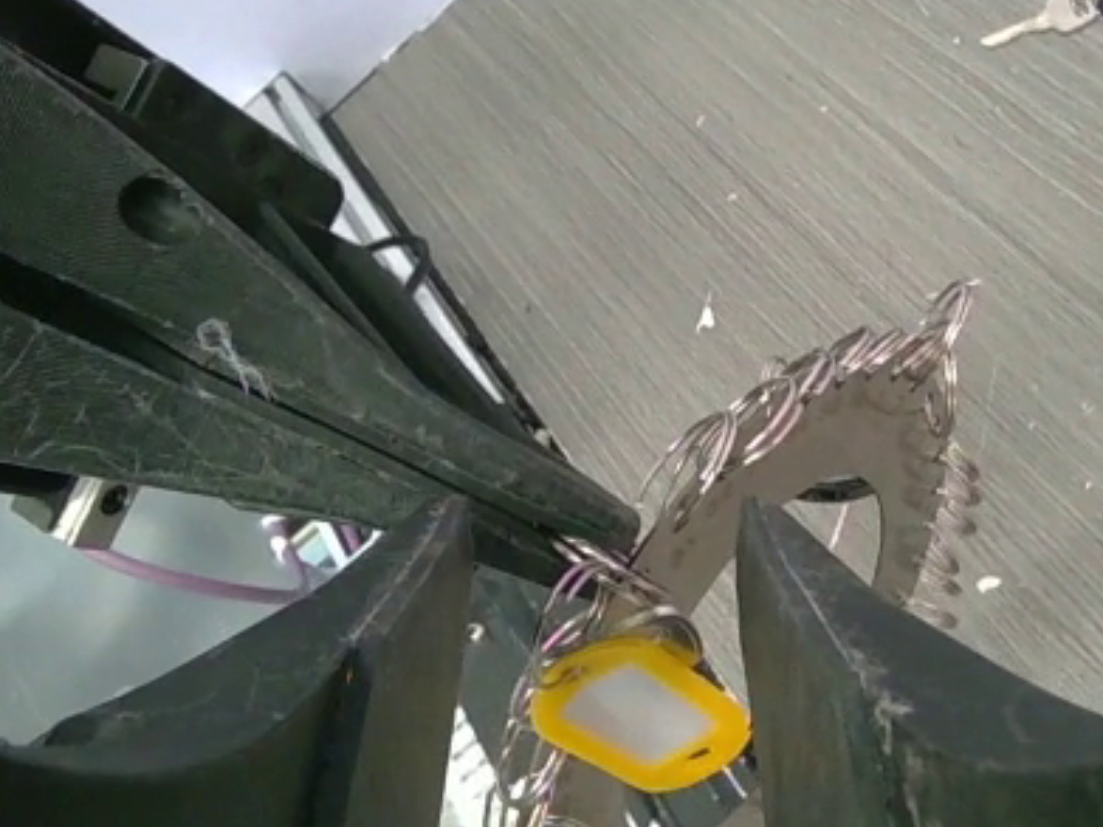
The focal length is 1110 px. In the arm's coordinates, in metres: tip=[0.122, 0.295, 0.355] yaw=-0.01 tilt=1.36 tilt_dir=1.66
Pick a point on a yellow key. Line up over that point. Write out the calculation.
Yellow key: at (622, 704)
Spot straight below the gripper: (663, 573)
Error right in the picture ≈ -0.010 m
Error up in the picture ≈ -0.017 m
Picture right, in the arm's axes = (cos(yaw), sin(yaw)) = (cos(-0.01), sin(-0.01)) = (1.000, -0.010)
Picture up, in the arm's axes = (-sin(yaw), cos(yaw)) = (0.010, 1.000)
Move = error right × picture right + error up × picture up = -0.010 × (1.000, -0.010) + (-0.017) × (0.010, 1.000) = (-0.010, -0.017) m
New position = tip + move = (0.122, 0.295) + (-0.010, -0.017) = (0.112, 0.278) m
Distance to move = √((-0.010)² + (-0.017)²) = 0.01972 m
Lined up before moving (within 0.02 m)? 0.01972 < 0.02, so yes
